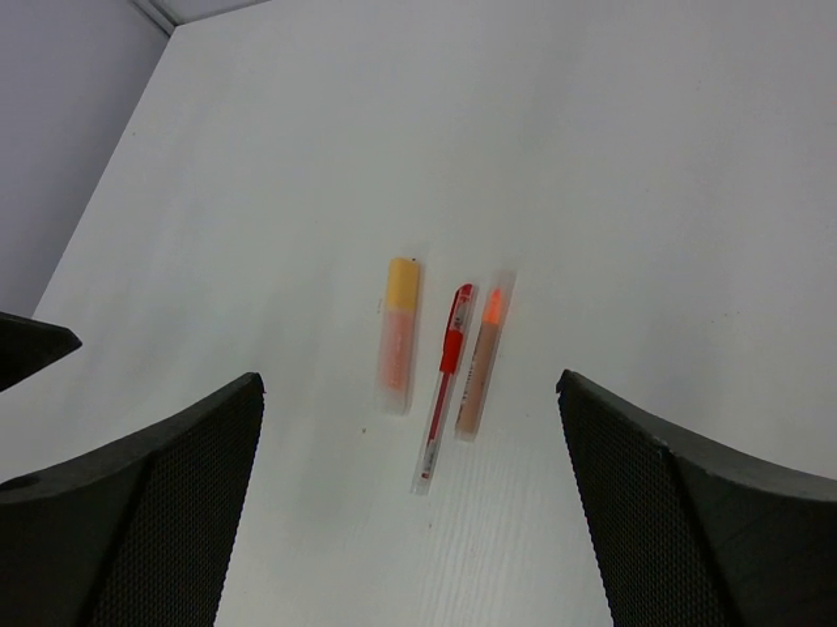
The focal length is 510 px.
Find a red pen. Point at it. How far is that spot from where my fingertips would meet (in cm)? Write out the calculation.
Where the fingertips would meet: at (409, 386), depth ~ 14.9 cm
Red pen: at (461, 312), depth ~ 36.4 cm
Forward = object depth - fingertip depth = 36.4 - 14.9 = 21.5 cm
Right of the fingertips ~ 3.4 cm
Down from the fingertips ~ -2.2 cm
Straight-line distance = sqrt(forward**2 + right**2 + down**2) = sqrt(21.5**2 + 3.4**2 + (-2.2)**2) = 21.9 cm
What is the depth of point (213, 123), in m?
0.614
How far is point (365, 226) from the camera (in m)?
0.440
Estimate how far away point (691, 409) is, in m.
0.281
